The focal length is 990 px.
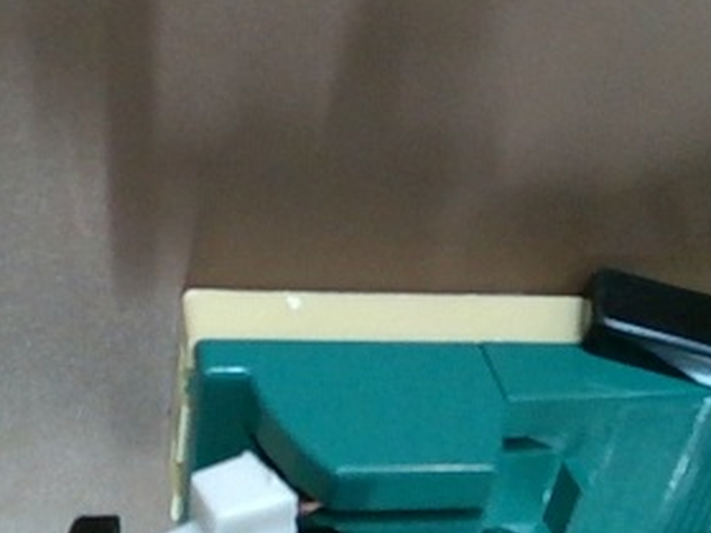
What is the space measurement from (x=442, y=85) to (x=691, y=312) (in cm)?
6.2

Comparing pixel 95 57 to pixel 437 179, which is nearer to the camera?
pixel 95 57

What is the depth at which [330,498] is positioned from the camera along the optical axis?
0.151m

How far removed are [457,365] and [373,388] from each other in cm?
1.7

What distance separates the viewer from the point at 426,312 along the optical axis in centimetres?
18.5

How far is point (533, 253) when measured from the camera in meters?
0.192

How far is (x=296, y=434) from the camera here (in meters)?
0.153

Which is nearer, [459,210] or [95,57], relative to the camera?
[95,57]

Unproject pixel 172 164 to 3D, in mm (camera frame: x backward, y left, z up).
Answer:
(-166, 31, 17)

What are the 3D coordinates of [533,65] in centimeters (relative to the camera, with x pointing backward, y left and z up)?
(-17.1, -3.1, 3.5)

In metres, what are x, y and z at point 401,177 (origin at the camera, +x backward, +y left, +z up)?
(-0.177, -0.008, 0.016)

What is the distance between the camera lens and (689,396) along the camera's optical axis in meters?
0.178

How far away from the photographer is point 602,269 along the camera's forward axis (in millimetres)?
193

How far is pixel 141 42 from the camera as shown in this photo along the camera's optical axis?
0.154 metres

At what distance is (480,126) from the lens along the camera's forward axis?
17.5cm

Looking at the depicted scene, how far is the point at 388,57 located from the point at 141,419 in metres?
0.084

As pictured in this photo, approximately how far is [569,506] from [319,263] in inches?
2.41

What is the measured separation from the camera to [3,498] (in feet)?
0.635

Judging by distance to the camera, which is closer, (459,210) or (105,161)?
(105,161)

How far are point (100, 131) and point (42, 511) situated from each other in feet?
0.275

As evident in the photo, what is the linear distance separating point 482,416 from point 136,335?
6.5cm
